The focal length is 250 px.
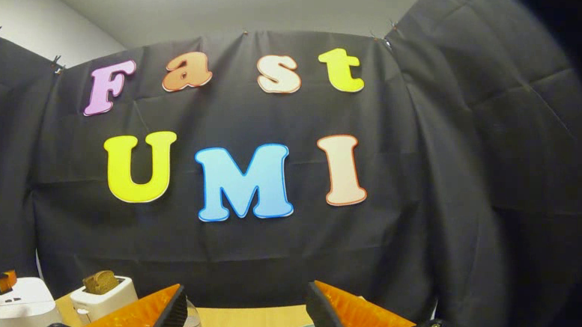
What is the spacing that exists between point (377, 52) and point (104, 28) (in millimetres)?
2839

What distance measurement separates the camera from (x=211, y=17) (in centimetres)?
209.1

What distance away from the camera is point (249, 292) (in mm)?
758

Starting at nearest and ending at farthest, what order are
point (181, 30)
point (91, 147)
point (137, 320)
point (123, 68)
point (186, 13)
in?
point (137, 320), point (91, 147), point (123, 68), point (186, 13), point (181, 30)

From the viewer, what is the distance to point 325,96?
1.023m

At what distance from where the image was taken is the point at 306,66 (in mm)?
1071

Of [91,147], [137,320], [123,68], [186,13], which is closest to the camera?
[137,320]

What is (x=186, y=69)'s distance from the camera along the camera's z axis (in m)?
0.952

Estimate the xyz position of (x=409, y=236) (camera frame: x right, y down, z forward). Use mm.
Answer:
(477, 299, 824)

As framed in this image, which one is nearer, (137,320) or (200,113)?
(137,320)

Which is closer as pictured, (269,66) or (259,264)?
(259,264)

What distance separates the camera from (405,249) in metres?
0.809

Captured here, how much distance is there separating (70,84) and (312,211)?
1.418 m

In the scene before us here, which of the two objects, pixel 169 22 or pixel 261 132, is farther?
pixel 169 22

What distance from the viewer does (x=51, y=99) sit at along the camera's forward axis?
30.27 inches

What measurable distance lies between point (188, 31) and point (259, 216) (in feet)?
8.744

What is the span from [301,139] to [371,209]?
409mm

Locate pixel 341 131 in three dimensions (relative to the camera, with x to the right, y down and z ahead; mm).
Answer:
(213, -151, 978)

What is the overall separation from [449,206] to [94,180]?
4.562ft

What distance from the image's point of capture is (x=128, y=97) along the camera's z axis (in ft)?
2.852

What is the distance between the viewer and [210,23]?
2186mm

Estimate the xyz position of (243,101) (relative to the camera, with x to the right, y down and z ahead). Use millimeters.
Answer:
(-185, -295, 962)

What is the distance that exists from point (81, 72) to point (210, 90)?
798 millimetres
